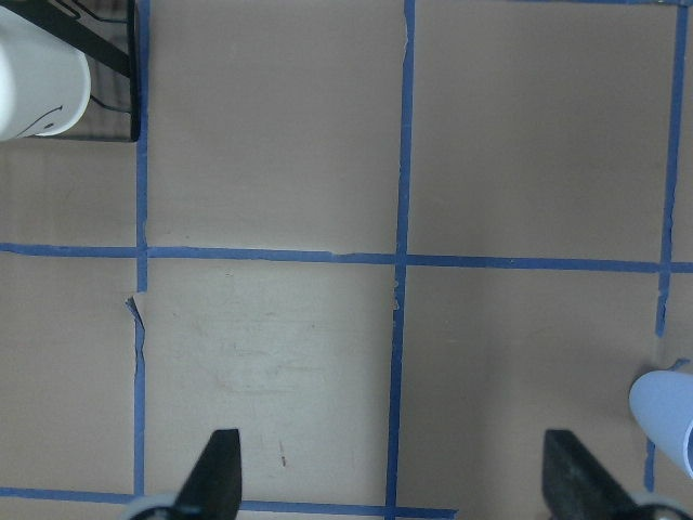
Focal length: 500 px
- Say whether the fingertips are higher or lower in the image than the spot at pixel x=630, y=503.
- The fingertips are higher in the image.
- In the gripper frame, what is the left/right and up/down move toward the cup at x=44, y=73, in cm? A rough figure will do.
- It's 22 centimetres left and 16 centimetres up.
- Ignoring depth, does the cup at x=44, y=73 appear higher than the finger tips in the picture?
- Yes.
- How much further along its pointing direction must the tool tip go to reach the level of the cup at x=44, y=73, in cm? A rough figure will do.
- About 20 centimetres along the axis.
